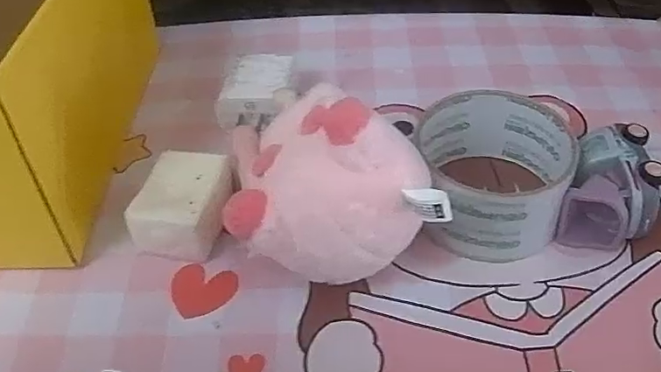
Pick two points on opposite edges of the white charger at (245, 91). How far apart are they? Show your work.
True span ≈ 4.6 cm
Endpoints: (218, 94), (295, 87)
Apparent span = √((295 - 218)² + (94 - 87)²) = 77 px
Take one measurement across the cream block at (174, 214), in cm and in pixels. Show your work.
True span ≈ 5.7 cm
Endpoints: (164, 256), (191, 152)
Apparent span = √((191 - 164)² + (256 - 152)²) = 107 px
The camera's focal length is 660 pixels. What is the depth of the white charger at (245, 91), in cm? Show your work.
Distance from the camera = focal length × true span / apparent span = 660 × 4.6 / 77 = 39.4 cm
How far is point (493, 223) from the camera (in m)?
0.30
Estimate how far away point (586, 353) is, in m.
0.28
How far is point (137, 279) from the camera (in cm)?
32.0
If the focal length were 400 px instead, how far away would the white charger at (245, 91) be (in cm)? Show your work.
Distance from the camera = focal length × true span / apparent span = 400 × 4.6 / 77 = 23.9 cm
